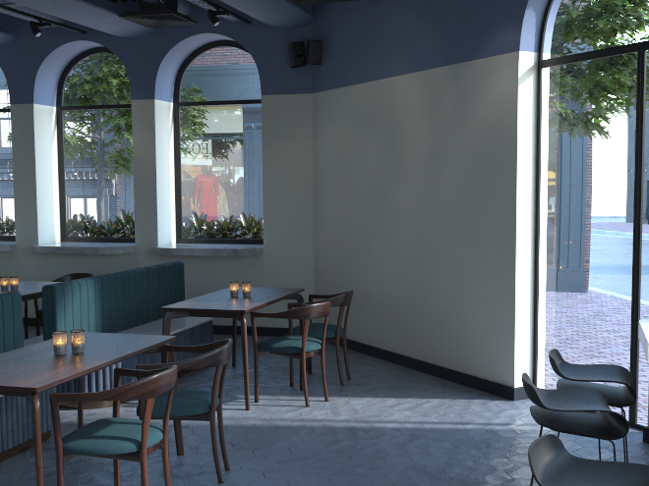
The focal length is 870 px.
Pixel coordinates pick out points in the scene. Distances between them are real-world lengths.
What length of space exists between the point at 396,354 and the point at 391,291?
60 centimetres

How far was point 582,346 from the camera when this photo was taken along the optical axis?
6.38 meters

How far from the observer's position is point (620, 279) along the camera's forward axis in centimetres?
604

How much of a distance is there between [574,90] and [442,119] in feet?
4.46

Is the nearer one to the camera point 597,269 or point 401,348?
point 597,269

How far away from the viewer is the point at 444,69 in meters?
7.39

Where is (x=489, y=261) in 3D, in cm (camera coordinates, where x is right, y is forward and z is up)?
(132, 696, -15)

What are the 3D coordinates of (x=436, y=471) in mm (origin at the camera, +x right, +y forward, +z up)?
(654, 5066, -1342)

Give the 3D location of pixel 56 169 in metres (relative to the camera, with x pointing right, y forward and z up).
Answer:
(-3.33, 10.93, 0.92)

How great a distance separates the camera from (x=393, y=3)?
804cm

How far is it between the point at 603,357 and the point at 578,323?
0.33 metres

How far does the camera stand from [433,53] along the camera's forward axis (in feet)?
24.7

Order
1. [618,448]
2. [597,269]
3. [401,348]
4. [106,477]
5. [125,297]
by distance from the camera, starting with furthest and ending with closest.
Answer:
[401,348] > [125,297] > [597,269] > [618,448] > [106,477]

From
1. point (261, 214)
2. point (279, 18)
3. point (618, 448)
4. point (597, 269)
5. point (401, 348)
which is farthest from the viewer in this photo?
point (261, 214)

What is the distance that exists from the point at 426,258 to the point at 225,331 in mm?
3123

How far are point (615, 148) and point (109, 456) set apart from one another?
3952 mm

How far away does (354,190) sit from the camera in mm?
8784

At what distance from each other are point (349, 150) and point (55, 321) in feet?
11.7

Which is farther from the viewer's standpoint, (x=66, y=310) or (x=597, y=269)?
(x=66, y=310)

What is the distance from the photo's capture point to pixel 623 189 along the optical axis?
599cm

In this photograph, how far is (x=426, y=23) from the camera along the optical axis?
7.61 meters

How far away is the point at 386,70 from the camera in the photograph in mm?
8181

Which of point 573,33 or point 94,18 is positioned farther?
point 94,18
